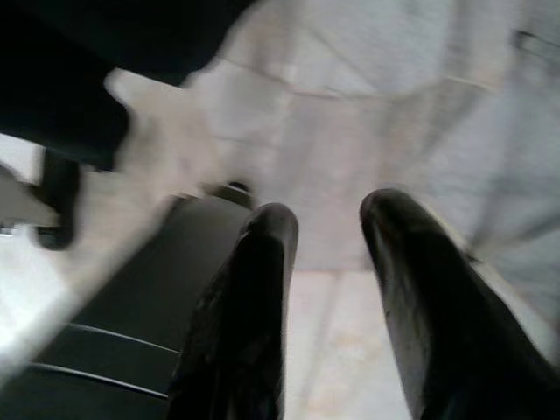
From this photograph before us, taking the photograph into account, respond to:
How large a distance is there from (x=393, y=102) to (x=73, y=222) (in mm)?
588

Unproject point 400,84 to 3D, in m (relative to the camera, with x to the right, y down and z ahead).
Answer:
(0.212, -0.213, 0.622)

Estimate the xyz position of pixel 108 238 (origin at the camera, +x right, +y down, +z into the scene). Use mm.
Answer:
(-296, 57, 607)

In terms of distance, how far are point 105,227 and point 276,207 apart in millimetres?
594

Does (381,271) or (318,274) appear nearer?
(381,271)

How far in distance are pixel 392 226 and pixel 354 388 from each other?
726 mm

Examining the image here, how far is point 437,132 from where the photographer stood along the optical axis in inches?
25.27

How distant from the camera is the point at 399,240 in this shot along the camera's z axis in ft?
0.247

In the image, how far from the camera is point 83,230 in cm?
60.0

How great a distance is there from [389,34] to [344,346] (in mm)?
574

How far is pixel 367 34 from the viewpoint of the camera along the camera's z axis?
0.607 metres

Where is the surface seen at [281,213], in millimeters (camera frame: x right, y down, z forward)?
(0, 2, 88)

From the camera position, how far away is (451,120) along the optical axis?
64.4cm

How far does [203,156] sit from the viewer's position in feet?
1.997

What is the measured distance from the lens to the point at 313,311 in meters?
0.655

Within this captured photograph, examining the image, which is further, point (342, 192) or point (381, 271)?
point (342, 192)

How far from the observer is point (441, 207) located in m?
0.667

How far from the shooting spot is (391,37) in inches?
24.05

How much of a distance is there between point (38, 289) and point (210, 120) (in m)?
0.418

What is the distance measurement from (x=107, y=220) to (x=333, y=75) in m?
0.461
